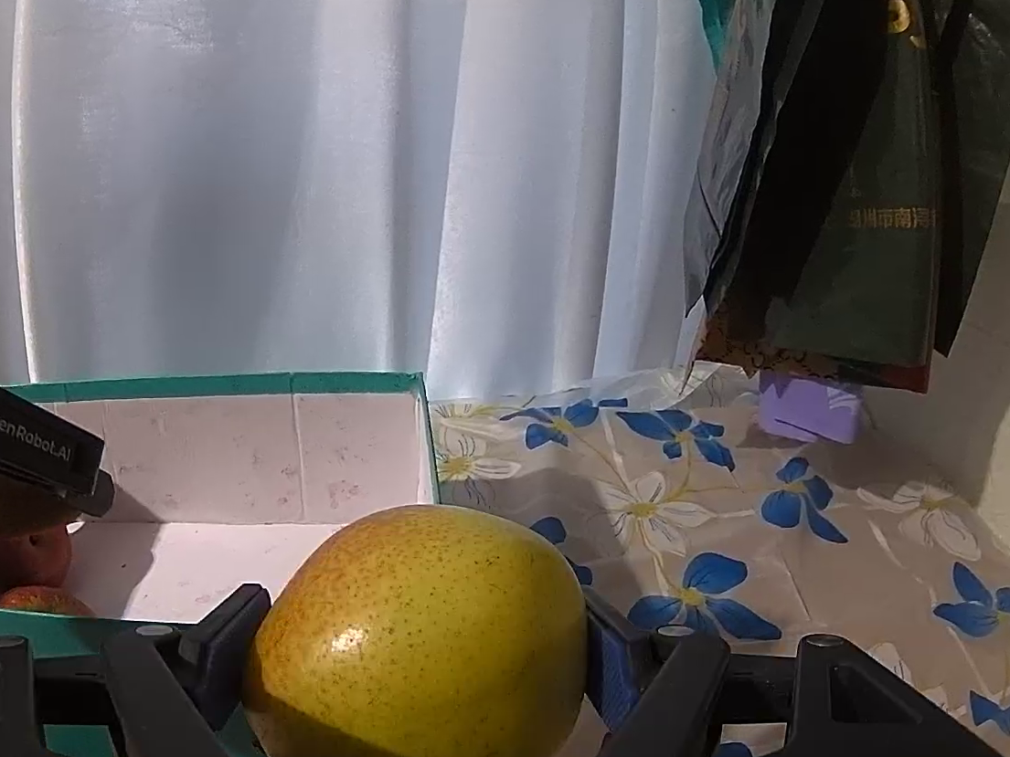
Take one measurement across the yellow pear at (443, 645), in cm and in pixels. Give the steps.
Physical span ≈ 5.5 cm
Endpoints: (253, 645), (586, 645)
Span in pixels = 586 - 253 = 333 px
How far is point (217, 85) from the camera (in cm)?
43.7
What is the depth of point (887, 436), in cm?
52.3
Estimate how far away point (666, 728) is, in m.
0.067
